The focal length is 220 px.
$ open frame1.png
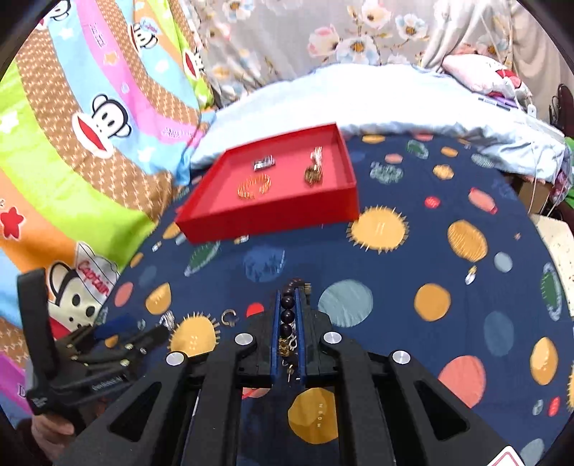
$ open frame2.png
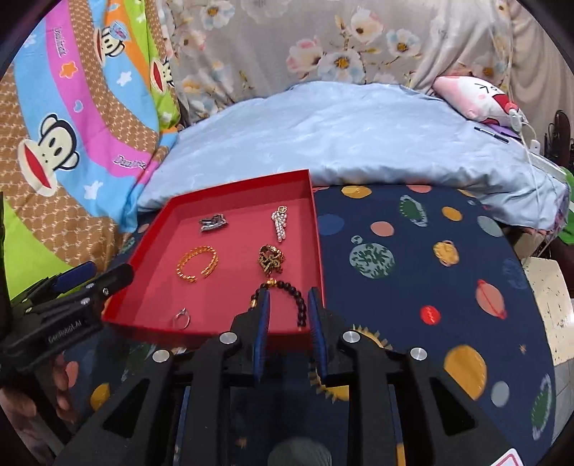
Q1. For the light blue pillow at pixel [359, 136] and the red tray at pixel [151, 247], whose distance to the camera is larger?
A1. The light blue pillow

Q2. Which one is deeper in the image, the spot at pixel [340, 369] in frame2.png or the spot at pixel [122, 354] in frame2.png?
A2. The spot at pixel [122, 354] in frame2.png

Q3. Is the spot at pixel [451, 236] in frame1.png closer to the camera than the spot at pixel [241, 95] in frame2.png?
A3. Yes

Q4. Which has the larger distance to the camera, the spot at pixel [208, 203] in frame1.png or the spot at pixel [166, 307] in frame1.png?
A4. The spot at pixel [208, 203] in frame1.png

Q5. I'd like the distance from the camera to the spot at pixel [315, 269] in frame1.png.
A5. About 22.4 cm

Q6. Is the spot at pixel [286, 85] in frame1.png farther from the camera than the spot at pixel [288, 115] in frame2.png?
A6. Yes

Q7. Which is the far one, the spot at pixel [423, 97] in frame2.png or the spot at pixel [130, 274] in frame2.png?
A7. The spot at pixel [423, 97] in frame2.png

